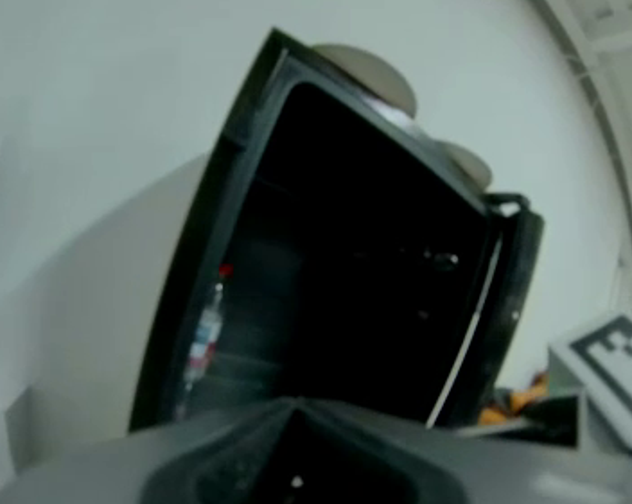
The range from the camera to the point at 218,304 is 45 cm.
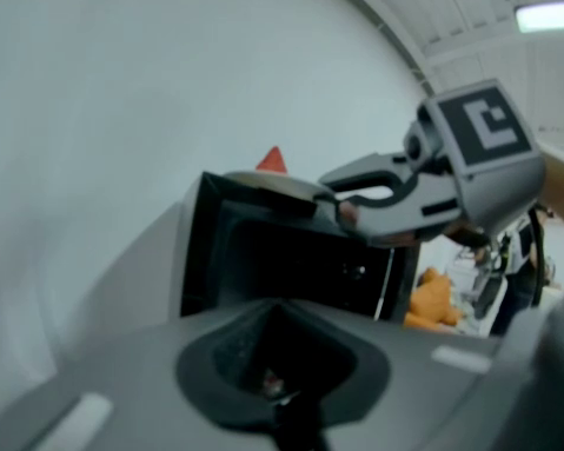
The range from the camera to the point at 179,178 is 43 cm.
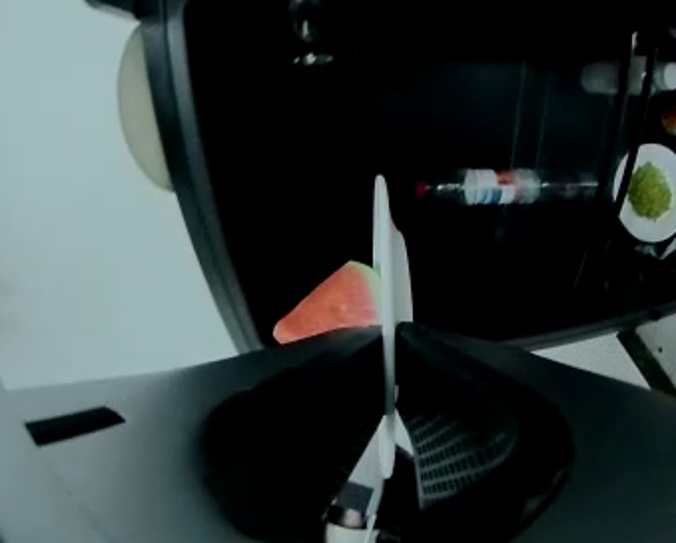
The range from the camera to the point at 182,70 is 16 cm.
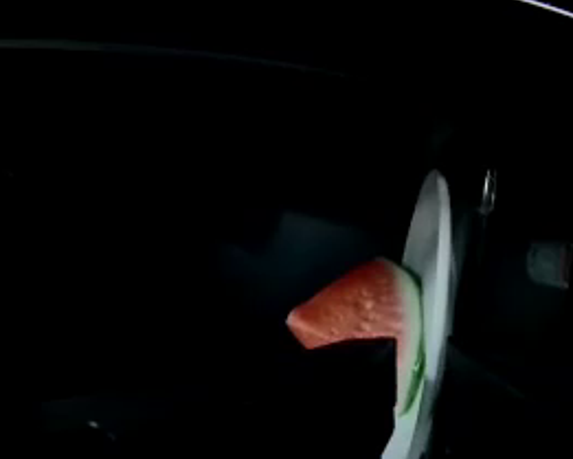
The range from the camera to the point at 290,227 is 39 cm.
